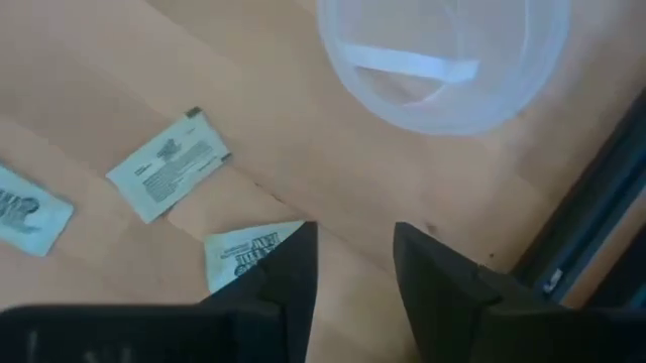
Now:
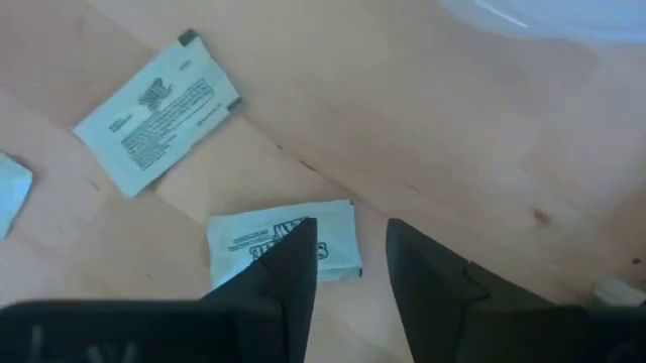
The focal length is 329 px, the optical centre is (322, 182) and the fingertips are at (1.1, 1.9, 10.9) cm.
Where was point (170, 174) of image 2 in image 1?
[177, 206]
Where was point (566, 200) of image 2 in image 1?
[446, 215]
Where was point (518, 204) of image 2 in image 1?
[415, 218]
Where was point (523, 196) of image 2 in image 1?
[418, 213]
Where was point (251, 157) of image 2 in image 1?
[237, 192]
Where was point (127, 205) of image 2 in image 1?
[145, 229]
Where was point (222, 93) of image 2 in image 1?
[217, 149]
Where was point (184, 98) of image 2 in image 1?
[189, 153]
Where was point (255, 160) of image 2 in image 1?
[240, 194]
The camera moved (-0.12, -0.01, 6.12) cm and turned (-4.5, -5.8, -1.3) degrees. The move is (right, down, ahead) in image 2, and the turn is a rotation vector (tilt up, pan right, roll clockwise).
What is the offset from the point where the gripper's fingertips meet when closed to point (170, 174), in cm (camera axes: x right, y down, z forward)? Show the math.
Same point in image 1: (177, 206)
Lens distortion: small
Without the rotation = (177, 206) rotated by (4.5, 5.8, 1.3) degrees = (215, 177)
Shift in x = 215 - 170 = 45 px
Pixels from centre = 215 - 322 = -107 px
Depth = (focal length * move right - pixels from centre * move ahead) / shift = (329 * (-0.12) - (-107) * 6.12) / 45 = (-39.48 - (-654.84)) / 45 = 615.36 / 45 = 13.7 cm
Right of the camera = (x - centre x) * depth / focal length = (170 - 322) * 13.7 / 329 = -6.3 cm
Down from the camera = (y - centre y) * depth / focal length = (174 - 182) * 13.7 / 329 = -0.3 cm
Offset = (right, down, depth) - fingertips = (-6.3, -0.3, 13.7) - (1.1, 1.9, 10.9) = (-7.4, -2.2, 2.8) cm
Would the fingertips close on that exact spot? no
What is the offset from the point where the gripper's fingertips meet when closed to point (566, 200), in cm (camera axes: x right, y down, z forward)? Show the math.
Same point in image 1: (446, 215)
Lens distortion: small
Without the rotation = (446, 215) rotated by (4.5, 5.8, 1.3) degrees = (484, 193)
Shift in x = 484 - 566 = -82 px
Pixels from centre = 484 - 322 = 162 px
Depth = (focal length * move right - pixels from centre * move ahead) / shift = (329 * (-0.12) - 162 * 6.12) / (-82) = (-39.48 - 991.44) / (-82) = -1030.92 / (-82) = 12.6 cm
Right of the camera: about 9.5 cm
Down from the camera: about 0.7 cm
Offset = (right, down, depth) - fingertips = (9.5, 0.7, 12.6) - (1.1, 1.9, 10.9) = (8.4, -1.2, 1.7) cm
Would the fingertips close on that exact spot? no
